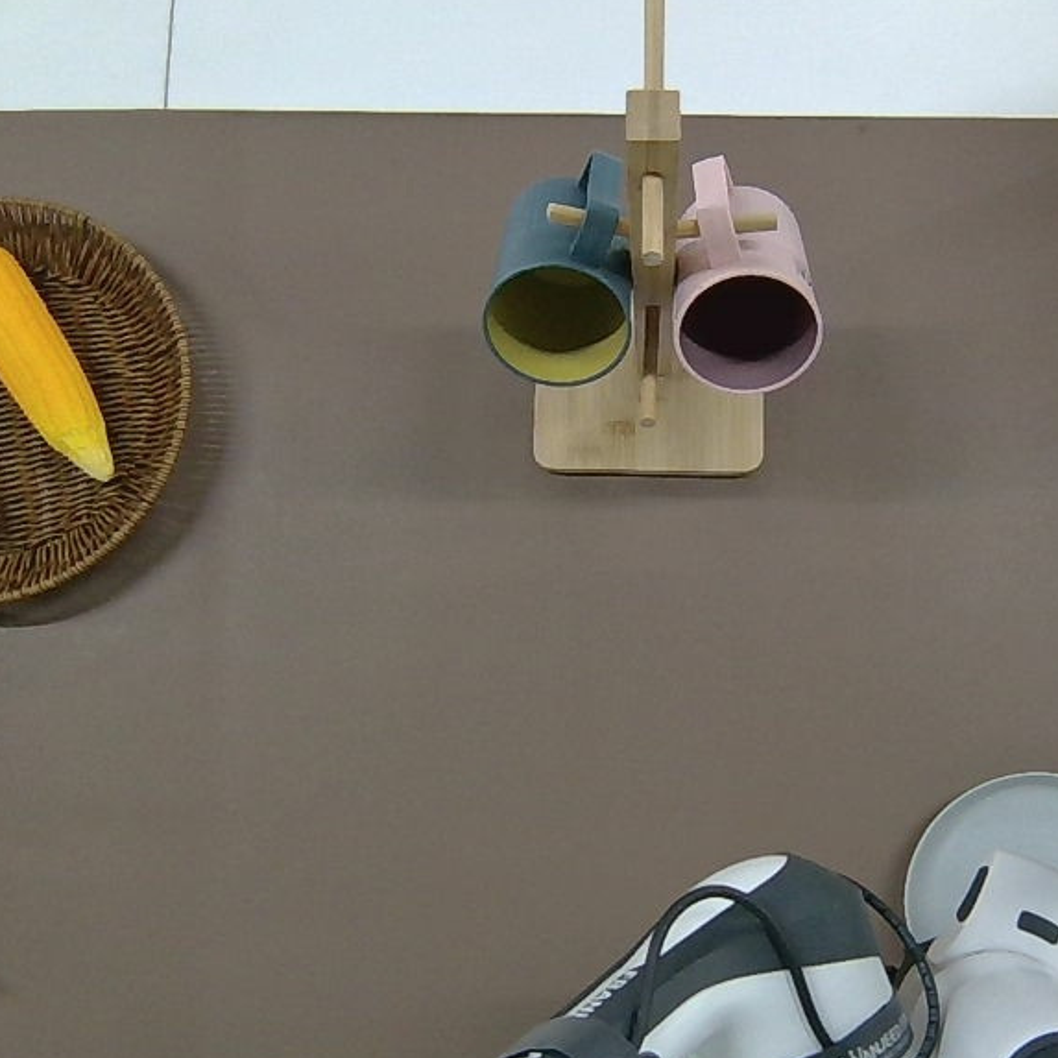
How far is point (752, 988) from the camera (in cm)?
51.2
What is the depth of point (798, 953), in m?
0.52
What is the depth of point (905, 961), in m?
0.70
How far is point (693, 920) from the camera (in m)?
0.53
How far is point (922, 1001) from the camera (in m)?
0.60
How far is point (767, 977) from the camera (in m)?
0.52
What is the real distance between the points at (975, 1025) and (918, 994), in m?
0.10
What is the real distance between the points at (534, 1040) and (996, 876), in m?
0.26
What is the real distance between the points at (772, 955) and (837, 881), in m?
0.05
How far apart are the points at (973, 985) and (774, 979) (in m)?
0.10
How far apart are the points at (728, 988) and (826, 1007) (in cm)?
4.3
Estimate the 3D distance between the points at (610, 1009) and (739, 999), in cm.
5.5
